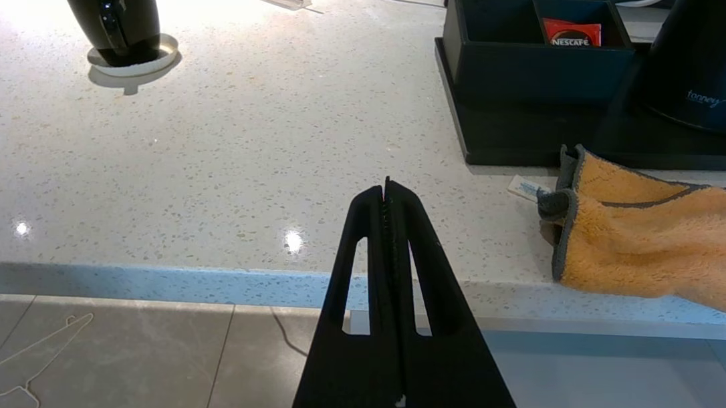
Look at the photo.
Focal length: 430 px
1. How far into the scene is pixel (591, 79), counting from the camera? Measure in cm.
43.9 centimetres.
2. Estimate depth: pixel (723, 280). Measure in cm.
27.7 centimetres.
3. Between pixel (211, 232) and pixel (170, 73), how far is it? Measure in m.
0.251 metres.
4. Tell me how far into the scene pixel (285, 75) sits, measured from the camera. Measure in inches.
18.6 inches.
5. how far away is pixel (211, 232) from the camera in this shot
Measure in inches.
12.2 inches.
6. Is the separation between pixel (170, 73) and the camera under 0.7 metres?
Yes.
